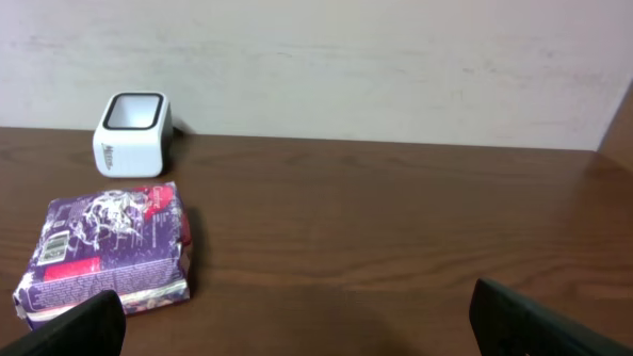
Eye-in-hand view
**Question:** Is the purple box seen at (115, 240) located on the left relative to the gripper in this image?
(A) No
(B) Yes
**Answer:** B

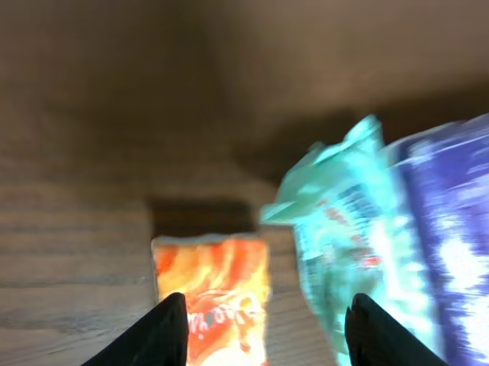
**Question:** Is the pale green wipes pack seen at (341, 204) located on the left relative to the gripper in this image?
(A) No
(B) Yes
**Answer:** A

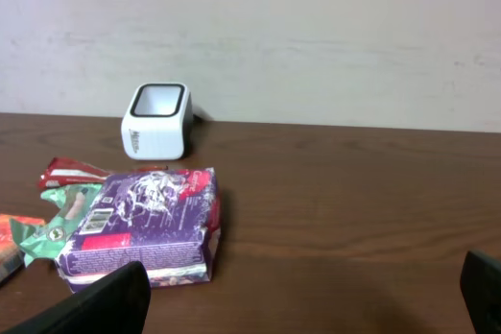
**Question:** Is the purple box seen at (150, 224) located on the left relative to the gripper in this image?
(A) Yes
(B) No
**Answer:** A

